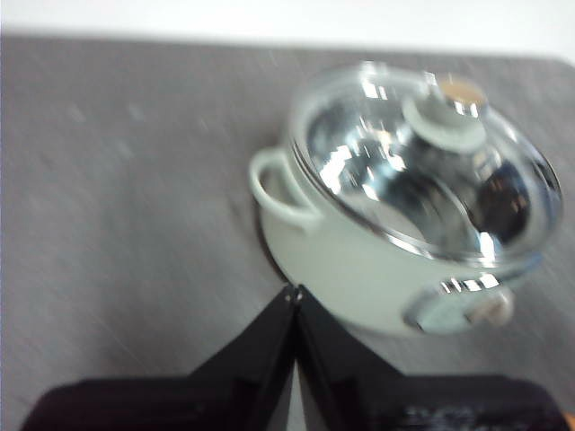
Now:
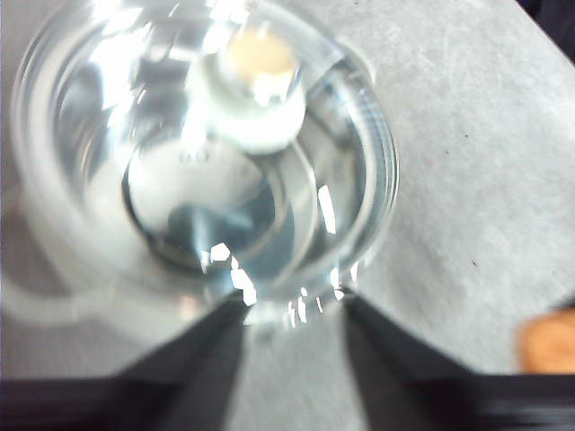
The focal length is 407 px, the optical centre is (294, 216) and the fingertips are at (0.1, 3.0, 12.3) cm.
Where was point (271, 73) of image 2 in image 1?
[465, 99]
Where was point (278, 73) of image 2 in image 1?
[472, 99]
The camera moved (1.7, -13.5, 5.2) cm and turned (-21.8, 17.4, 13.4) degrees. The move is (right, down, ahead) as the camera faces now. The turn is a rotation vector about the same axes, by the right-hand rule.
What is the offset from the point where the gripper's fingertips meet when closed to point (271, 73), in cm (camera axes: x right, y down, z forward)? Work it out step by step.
Match in image 1: (465, 99)
Lens distortion: small
Corrected for the turn = (465, 99) rotated by (21.8, -17.4, -13.4) degrees = (299, -112)
Shift in y = -112 - 73 = -185 px
Pixels from centre = -112 - 216 = -328 px
Depth = (focal length * move down - pixels from centre * move ahead) / shift = (407 * (-13.5) - (-328) * 5.2) / (-185) = (-5494.5 - (-1705.6)) / (-185) = -3788.9 / (-185) = 20.5 cm
Right of the camera = (x - centre x) * depth / focal length = (271 - 294) * 20.5 / 407 = -1.2 cm
Down from the camera = (y - centre y) * depth / focal length = (73 - 216) * 20.5 / 407 = -7.2 cm
From the fingertips = (right, down, depth) - fingertips = (-1.2, -7.2, 20.5) - (0.1, 3.0, 12.3) = (-1.3, -10.2, 8.2) cm
If I closed now, would that point be between the fingertips? no
